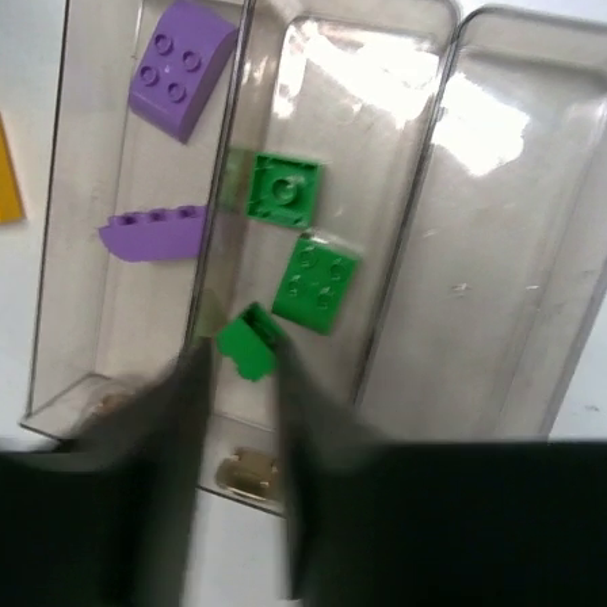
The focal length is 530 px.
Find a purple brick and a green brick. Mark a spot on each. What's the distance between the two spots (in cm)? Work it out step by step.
Purple brick: at (189, 52), depth ≈ 24.9 cm
Green brick: at (317, 275), depth ≈ 26.3 cm
Offset in the image plane ≈ 12.2 cm
Depth offset = 26.3 - 24.9 = 1.4 cm
Straight-line distance = √(offset in the image plane² + depth offset²) = √(12.2² + 1.4²) = 12.3 cm
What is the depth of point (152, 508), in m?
0.08
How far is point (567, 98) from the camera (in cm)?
23.8
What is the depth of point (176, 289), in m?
0.30
